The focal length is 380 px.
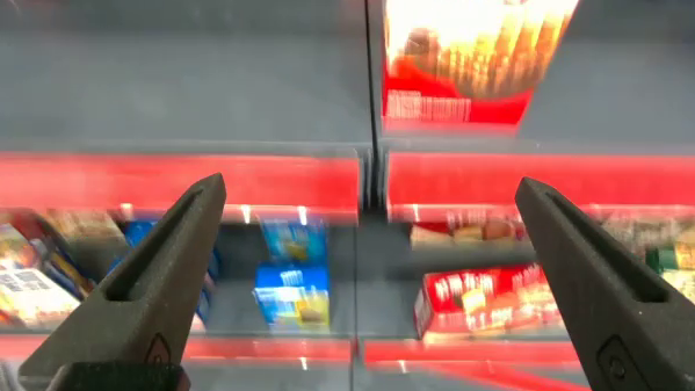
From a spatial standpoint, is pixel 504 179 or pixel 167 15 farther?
pixel 167 15

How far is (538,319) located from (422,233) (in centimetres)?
21.7

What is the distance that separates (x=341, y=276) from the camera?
2.066 feet

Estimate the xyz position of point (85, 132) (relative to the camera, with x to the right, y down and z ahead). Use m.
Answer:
(-0.185, -0.044, 0.265)

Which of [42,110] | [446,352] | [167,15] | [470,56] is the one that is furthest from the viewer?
[446,352]

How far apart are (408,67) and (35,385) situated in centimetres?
21.4

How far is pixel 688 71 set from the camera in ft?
0.977

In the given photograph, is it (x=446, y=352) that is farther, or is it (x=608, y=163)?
(x=446, y=352)

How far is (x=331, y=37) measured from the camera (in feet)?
1.089

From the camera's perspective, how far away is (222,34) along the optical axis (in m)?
0.340

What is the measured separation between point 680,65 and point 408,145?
243 millimetres

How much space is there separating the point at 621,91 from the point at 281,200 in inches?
10.48

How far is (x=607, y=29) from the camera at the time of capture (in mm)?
331

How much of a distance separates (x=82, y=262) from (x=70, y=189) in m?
0.443

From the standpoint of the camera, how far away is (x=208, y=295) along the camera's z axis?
1.942ft

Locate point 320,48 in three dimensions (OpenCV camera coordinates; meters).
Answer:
(-0.023, -0.126, 0.323)

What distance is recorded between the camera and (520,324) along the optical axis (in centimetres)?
53.6

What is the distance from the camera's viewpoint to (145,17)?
36.0cm

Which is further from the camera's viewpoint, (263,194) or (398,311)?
(398,311)

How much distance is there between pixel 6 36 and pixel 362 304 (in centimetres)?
53.2

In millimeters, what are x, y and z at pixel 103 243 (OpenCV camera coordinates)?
(-416, 81, 640)

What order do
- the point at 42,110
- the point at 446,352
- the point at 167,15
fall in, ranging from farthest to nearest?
the point at 446,352 → the point at 167,15 → the point at 42,110

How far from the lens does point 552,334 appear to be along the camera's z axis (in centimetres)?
56.3
